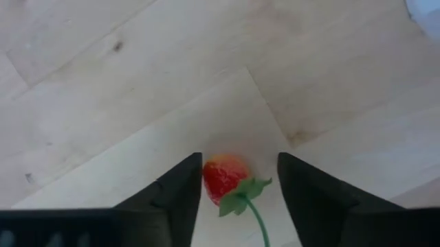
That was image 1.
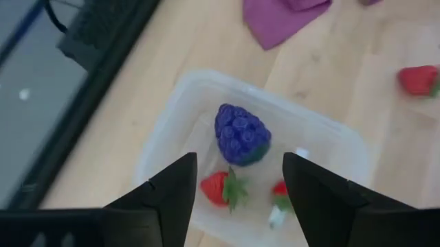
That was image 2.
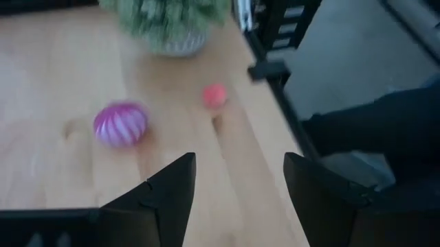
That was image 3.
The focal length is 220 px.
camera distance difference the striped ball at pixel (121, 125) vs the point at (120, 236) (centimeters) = 17.4
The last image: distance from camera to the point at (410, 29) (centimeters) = 154.2
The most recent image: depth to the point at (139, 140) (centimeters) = 25.7
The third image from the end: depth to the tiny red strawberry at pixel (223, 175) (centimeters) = 9.8
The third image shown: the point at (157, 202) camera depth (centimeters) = 6.0
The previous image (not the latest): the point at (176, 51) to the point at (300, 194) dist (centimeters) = 22.3
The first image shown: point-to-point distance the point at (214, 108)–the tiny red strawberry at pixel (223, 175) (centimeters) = 3.3
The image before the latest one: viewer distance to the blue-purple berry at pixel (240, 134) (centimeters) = 18.8
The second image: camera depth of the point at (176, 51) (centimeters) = 25.9
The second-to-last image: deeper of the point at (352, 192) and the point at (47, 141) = point at (47, 141)
